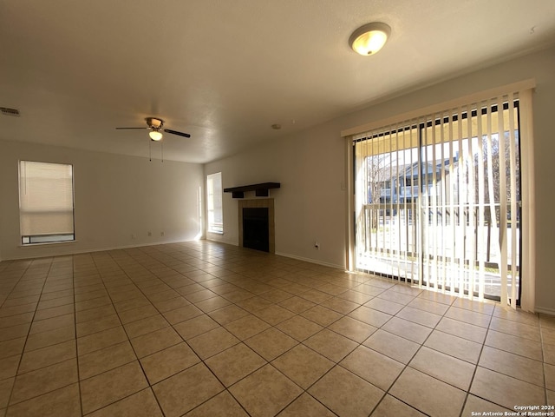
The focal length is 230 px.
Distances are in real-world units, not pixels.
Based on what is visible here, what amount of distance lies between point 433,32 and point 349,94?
3.92 ft

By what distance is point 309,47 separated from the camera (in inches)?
86.3

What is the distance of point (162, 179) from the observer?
710 cm

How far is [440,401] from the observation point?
4.33 feet

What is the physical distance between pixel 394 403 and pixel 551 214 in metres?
2.47

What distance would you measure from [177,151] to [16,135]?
10.0 ft

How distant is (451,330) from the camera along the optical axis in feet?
6.72

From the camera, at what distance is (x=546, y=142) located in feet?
7.32

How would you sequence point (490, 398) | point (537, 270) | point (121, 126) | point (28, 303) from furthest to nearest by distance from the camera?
point (121, 126), point (28, 303), point (537, 270), point (490, 398)

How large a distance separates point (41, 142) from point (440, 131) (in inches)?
309

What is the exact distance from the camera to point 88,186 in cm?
585

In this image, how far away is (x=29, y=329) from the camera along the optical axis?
7.11 ft

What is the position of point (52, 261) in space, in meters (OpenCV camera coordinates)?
(-4.96, 1.16, 4.96)

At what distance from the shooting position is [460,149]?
2.68 m

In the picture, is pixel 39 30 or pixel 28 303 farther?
pixel 28 303

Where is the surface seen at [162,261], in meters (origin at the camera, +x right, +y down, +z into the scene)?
(-2.44, 1.13, 4.77)

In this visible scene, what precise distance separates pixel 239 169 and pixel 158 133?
2782mm

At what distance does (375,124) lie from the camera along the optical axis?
339 centimetres

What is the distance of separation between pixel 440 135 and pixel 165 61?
332 cm

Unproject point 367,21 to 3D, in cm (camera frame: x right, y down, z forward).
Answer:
(76, -157, 190)

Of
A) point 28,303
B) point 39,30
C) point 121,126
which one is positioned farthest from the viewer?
point 121,126

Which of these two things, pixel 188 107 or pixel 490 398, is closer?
pixel 490 398
